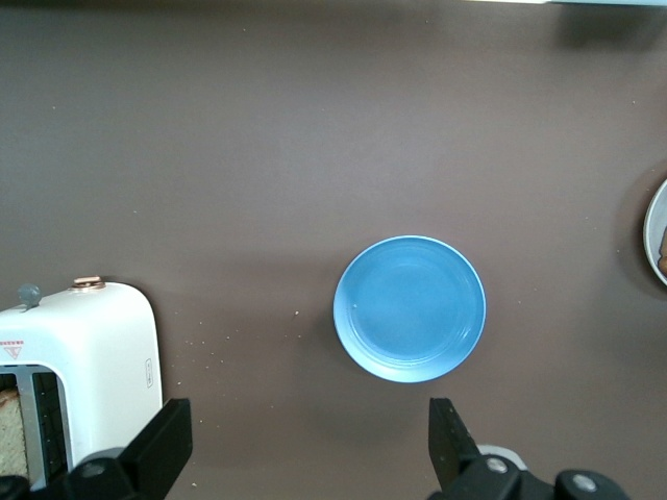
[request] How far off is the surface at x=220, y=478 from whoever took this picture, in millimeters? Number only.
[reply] 588
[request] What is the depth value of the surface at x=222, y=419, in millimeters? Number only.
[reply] 577
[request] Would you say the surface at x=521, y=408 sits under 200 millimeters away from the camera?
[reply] no
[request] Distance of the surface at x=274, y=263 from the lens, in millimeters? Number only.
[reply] 549
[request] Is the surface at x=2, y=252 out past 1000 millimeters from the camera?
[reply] no
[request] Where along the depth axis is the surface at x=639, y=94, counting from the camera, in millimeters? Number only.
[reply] 512
